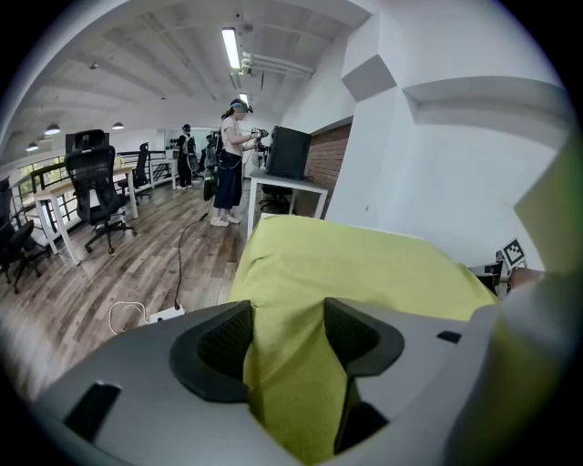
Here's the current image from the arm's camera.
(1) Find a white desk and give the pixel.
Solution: (x=287, y=183)
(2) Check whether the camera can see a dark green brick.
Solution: no
